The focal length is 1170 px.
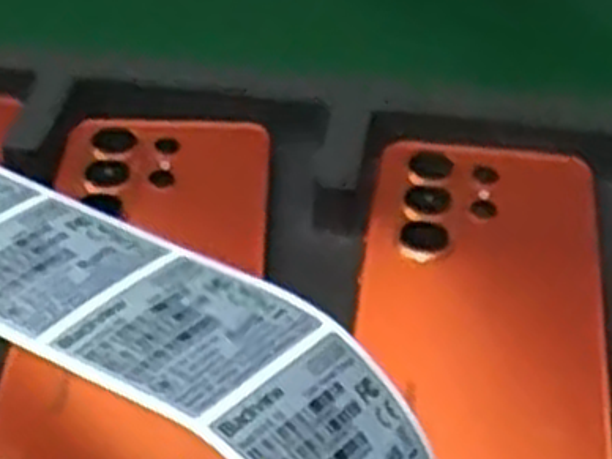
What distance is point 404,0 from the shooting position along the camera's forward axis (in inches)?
65.72

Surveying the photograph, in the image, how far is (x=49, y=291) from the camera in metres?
0.224

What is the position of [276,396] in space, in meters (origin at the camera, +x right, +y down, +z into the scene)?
(-0.005, 0.029, 0.203)

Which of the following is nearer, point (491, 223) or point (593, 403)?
point (593, 403)

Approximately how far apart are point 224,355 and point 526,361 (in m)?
0.169

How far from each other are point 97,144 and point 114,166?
0.051 ft

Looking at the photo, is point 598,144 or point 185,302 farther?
point 598,144

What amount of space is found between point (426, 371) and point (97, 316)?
0.509 ft

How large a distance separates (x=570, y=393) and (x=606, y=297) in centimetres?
4.5

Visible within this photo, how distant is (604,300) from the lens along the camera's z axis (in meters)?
0.378

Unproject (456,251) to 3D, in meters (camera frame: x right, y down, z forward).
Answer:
(0.051, 0.008, 0.397)

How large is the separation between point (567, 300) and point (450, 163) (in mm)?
77

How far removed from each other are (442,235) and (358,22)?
1307mm

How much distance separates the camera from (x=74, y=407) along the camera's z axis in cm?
33.5

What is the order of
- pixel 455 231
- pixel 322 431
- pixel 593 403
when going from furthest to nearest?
pixel 455 231 > pixel 593 403 > pixel 322 431

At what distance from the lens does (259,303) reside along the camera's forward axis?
0.225 m

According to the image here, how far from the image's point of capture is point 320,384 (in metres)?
0.210

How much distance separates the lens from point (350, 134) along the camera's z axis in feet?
1.402

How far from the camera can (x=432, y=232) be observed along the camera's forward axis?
0.404 metres

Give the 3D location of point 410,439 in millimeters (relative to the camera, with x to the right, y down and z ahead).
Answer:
(19, 39, 217)

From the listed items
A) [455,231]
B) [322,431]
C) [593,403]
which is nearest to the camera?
[322,431]

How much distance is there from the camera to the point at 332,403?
20.9 centimetres
